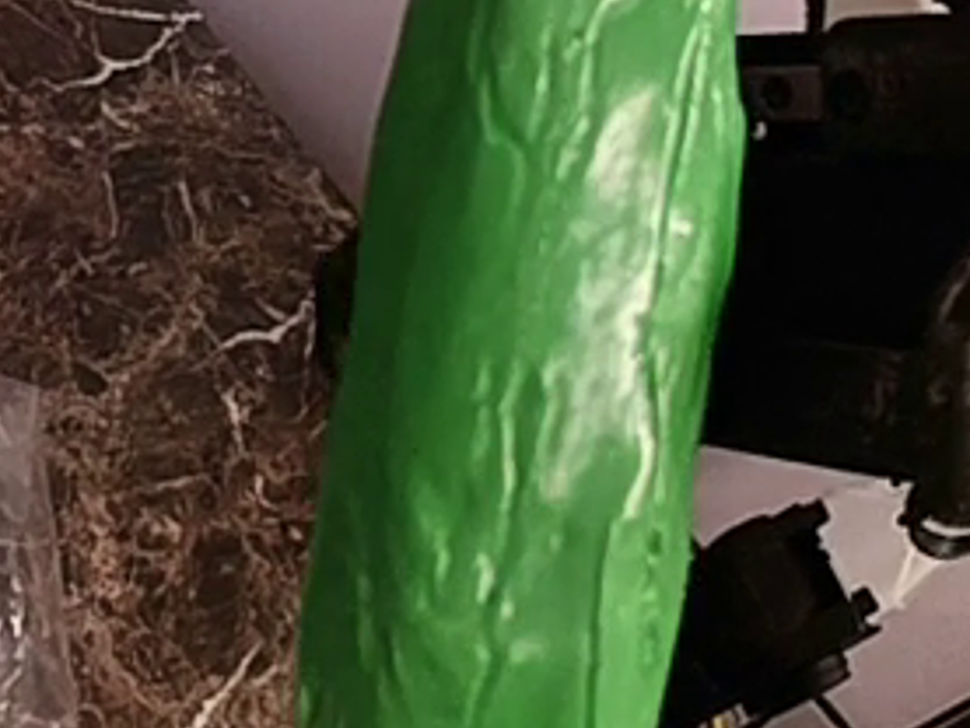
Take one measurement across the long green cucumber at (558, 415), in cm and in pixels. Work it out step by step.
Actual size ≈ 2.7 cm
Edges: (343, 384), (697, 435)
Apparent size = sqrt((697 - 343)^2 + (435 - 384)^2) = 358 px
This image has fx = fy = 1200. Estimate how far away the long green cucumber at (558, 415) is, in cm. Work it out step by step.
Depth = focal length * actual size / apparent size = 1200 * 2.7 / 358 = 9.1 cm
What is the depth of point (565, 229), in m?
0.085
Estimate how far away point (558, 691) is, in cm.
8.2
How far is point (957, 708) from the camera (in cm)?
73.9
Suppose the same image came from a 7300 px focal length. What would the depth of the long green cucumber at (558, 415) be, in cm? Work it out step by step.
Depth = focal length * actual size / apparent size = 7300 * 2.7 / 358 = 55.1 cm
